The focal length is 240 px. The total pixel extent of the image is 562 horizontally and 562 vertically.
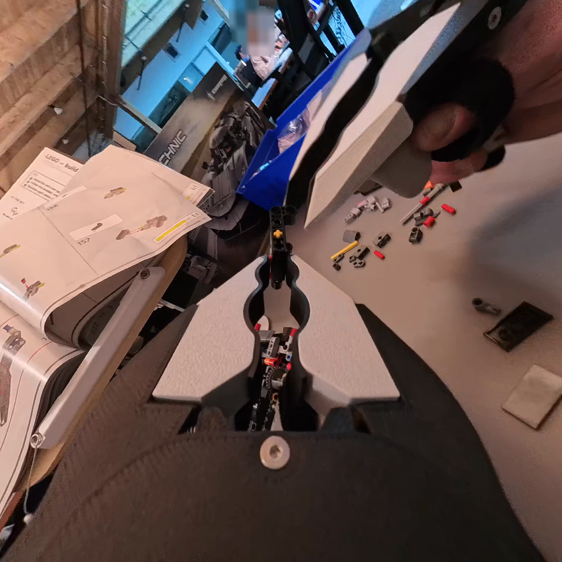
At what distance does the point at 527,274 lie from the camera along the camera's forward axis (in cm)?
17.0

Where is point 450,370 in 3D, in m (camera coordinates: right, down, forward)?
(0.119, 0.063, 0.174)

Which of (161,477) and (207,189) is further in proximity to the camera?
(207,189)

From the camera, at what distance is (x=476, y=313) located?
0.180 m

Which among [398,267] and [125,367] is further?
[398,267]

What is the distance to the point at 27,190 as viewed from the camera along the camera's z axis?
35.2 cm

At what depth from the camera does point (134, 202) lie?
1.000ft

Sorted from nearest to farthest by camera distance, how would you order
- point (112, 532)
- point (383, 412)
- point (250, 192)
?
1. point (112, 532)
2. point (383, 412)
3. point (250, 192)

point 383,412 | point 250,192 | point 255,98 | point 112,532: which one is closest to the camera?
point 112,532

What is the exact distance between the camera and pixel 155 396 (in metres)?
0.063

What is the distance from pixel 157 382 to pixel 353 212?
0.322 metres

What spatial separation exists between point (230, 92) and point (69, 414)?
2.018 feet

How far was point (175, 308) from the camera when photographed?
13.21 inches

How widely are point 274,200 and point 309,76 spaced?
2050 mm

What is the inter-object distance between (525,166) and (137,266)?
0.390 m

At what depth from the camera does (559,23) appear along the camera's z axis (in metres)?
0.103

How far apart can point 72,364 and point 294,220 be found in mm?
280

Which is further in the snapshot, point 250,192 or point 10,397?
point 250,192

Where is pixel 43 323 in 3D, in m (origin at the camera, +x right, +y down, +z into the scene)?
(-0.207, 0.036, 0.210)

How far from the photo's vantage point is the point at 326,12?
2567mm

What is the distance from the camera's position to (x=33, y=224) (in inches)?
11.11

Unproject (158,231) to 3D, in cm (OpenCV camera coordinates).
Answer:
(-14.0, -5.7, 27.8)

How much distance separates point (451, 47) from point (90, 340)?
0.353m
